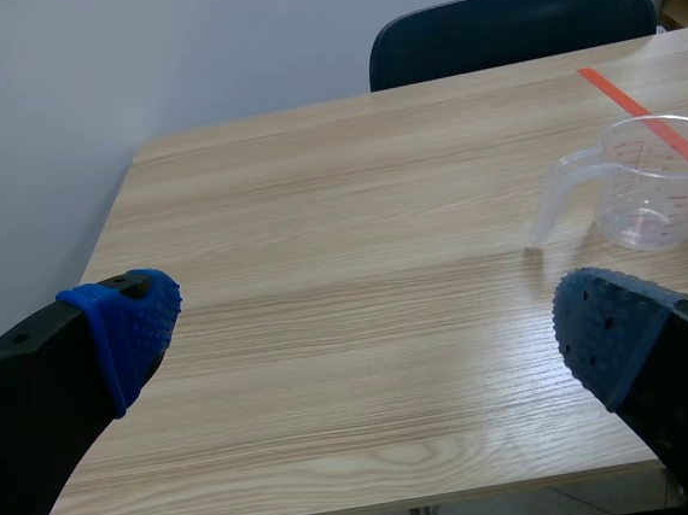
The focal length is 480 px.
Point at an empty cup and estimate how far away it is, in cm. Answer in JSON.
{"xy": [646, 183], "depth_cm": 35.0}
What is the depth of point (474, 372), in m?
0.35
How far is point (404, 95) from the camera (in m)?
0.69
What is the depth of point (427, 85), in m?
0.70
